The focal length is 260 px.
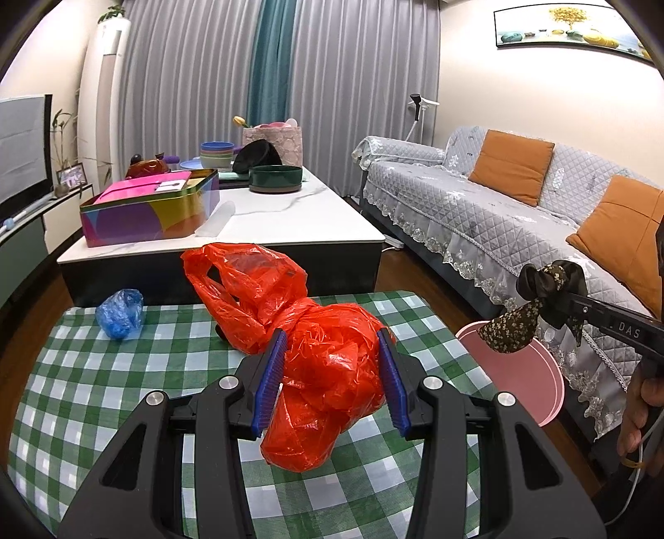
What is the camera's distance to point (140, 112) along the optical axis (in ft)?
4.461

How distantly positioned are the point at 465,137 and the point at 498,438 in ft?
6.802

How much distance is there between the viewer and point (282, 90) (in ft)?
5.474

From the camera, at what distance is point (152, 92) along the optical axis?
4.312ft

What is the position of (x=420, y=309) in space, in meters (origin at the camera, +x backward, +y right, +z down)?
(-0.408, 0.148, 0.066)

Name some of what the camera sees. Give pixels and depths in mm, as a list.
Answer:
- marble-topped coffee table [286, 224]: 422 mm

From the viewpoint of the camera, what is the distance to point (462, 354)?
0.317 m

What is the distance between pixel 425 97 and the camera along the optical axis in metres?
1.939

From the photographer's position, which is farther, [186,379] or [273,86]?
[273,86]

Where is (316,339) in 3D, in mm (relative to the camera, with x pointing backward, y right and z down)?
(-109, -7, 30)

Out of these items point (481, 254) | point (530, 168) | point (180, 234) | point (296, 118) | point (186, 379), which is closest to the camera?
point (186, 379)

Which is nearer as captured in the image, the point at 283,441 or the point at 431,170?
the point at 283,441

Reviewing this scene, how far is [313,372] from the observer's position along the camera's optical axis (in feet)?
0.322

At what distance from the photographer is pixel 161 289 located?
1.100 ft

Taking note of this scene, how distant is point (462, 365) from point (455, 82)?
2433mm

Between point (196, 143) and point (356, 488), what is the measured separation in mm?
2270

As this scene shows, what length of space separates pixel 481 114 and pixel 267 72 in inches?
66.42

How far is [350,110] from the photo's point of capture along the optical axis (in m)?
1.910
